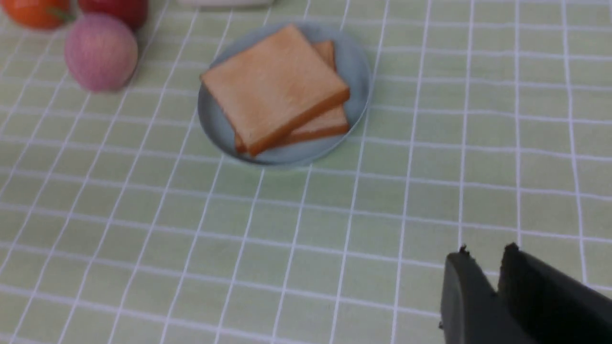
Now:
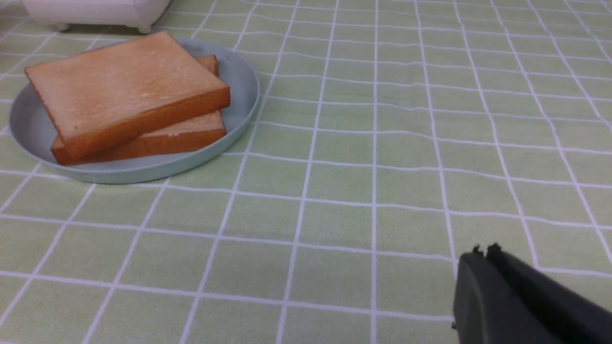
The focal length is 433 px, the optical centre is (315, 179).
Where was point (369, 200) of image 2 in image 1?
[457, 180]
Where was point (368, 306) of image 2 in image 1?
hidden
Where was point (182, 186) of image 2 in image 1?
[322, 168]
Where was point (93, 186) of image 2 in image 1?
[263, 170]
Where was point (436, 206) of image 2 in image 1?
[510, 184]
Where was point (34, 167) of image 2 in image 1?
[222, 154]
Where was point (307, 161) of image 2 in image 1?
[409, 144]
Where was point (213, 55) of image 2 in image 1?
[330, 41]
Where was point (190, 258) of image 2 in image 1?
[336, 225]
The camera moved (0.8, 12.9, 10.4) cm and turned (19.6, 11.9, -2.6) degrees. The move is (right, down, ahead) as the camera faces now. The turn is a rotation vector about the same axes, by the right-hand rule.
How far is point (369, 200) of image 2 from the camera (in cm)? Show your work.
Match in image 1: (457, 180)
Lens distortion: small
Corrected for the turn = (457, 180) rotated by (-19.6, -11.9, 2.6) degrees = (364, 336)
Shift in y = 336 - 200 = 136 px
Pixels from centre = 336 - 179 = 157 px
Depth = (focal length · move down - pixels from centre · move ahead) / shift = (433 · 12.9 - 157 · 10.4) / 136 = (5585.7 - 1632.8) / 136 = 3952.9 / 136 = 29.1 cm
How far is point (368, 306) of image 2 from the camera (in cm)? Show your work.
Match in image 1: hidden, so can't triangulate
Estimated depth ≈ 23.6 cm
